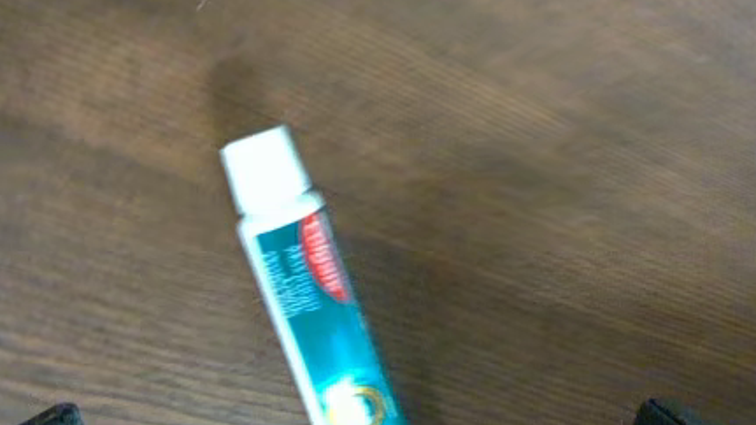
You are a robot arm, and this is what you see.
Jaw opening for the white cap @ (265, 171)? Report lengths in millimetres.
19 millimetres

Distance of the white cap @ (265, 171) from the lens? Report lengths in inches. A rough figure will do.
6 inches

